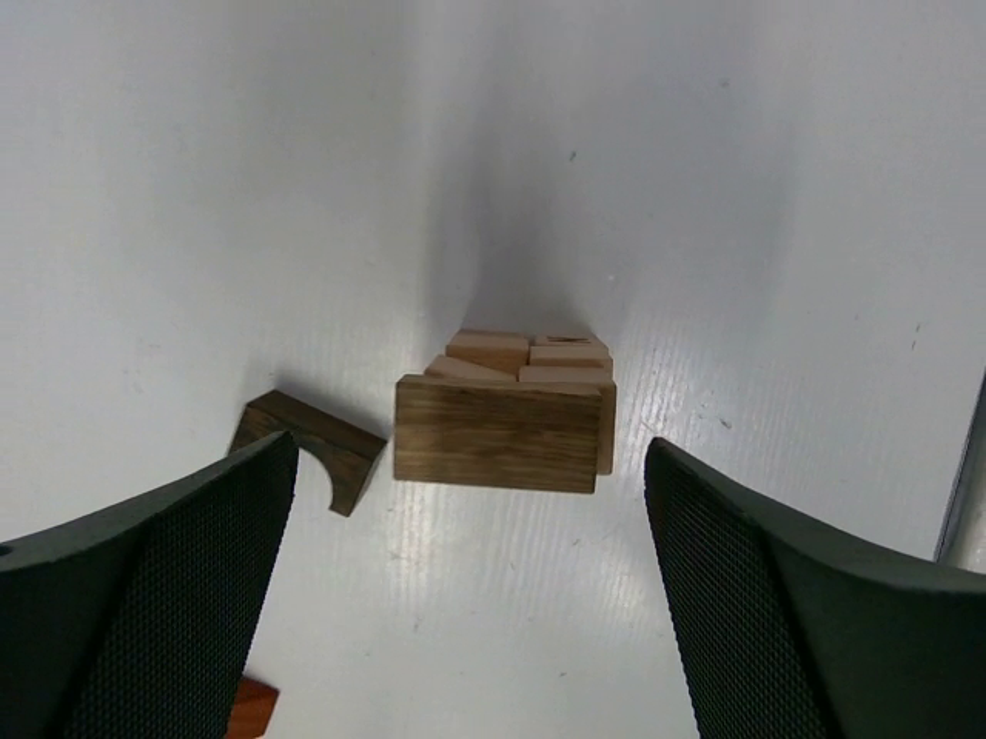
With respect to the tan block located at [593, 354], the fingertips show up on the left side of the frame.
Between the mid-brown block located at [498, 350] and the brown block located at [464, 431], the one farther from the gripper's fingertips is the mid-brown block.
